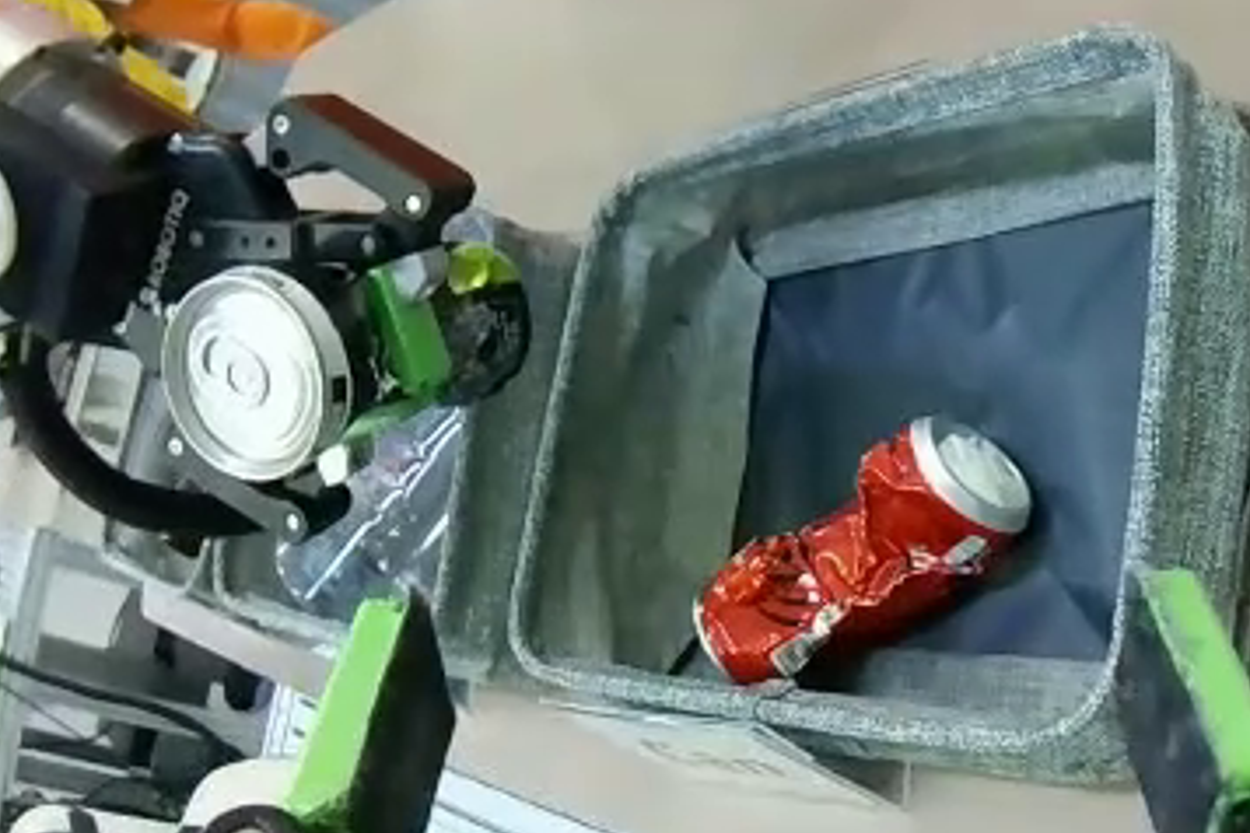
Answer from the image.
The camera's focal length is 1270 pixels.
the red can at <943, 498> measured width ... 0.046m
the red can at <943, 498> longest visible dimension ... 0.129m
range to the red can at <943, 498> ... 0.412m
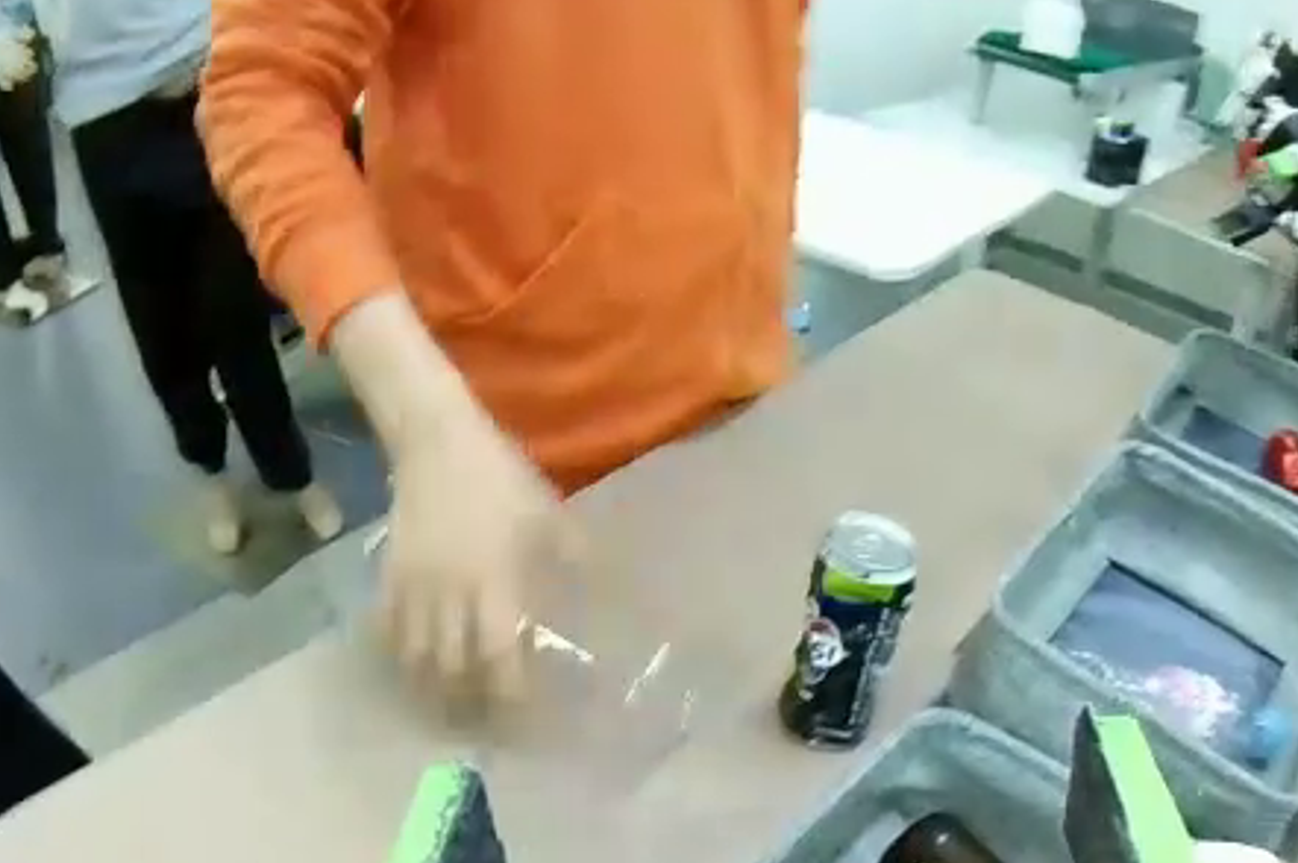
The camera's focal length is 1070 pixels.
the dark can at <864, 570> measured width ... 0.051m
range to the dark can at <864, 570> ... 0.542m
